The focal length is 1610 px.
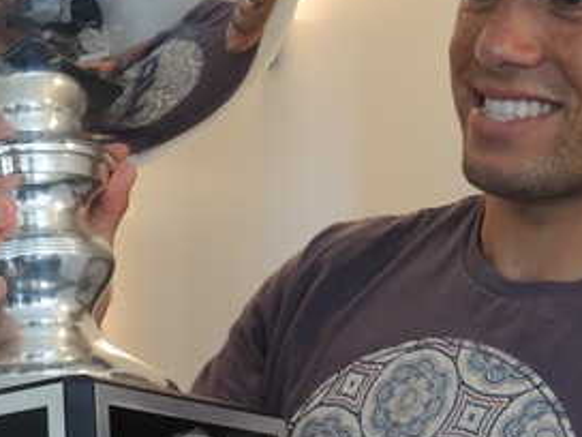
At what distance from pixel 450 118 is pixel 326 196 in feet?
1.41

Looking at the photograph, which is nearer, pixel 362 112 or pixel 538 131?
pixel 538 131

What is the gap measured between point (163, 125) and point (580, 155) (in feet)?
0.83

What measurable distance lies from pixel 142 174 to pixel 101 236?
2.43 metres

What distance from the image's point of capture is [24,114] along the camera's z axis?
90 centimetres

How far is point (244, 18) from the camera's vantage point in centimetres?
95

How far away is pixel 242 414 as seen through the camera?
83 centimetres

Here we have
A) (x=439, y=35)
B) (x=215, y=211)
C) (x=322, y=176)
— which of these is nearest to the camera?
(x=439, y=35)

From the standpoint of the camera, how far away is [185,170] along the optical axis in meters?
3.11

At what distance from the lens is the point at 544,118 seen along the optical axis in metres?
0.97

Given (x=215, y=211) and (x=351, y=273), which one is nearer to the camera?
(x=351, y=273)

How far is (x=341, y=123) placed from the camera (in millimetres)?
2162

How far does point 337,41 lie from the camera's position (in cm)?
222

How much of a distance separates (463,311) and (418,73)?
0.92m

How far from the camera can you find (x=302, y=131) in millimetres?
2361

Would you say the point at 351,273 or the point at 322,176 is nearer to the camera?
the point at 351,273

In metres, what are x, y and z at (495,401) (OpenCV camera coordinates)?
(0.12, 0.11, 0.93)

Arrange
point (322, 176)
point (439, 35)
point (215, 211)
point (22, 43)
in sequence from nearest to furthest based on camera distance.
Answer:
1. point (22, 43)
2. point (439, 35)
3. point (322, 176)
4. point (215, 211)

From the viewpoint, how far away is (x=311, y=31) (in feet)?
7.72

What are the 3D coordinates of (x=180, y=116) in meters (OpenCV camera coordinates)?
(-0.07, -0.06, 1.00)

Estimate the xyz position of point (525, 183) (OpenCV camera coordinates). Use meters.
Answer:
(0.14, -0.02, 0.97)

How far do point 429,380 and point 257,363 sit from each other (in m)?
0.21

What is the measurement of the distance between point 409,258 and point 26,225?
32cm
